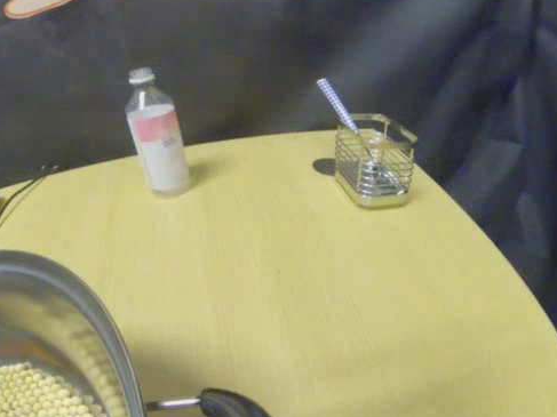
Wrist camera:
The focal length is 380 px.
camera to pixel column 168, row 161 longer than camera to pixel column 331, row 381? Yes or no?
=> yes
camera to pixel column 16, row 229 longer than camera to pixel column 239, row 135? Yes or no?
=> no
camera to pixel column 269, row 387 longer than camera to pixel column 230, row 27? Yes or no?
=> no
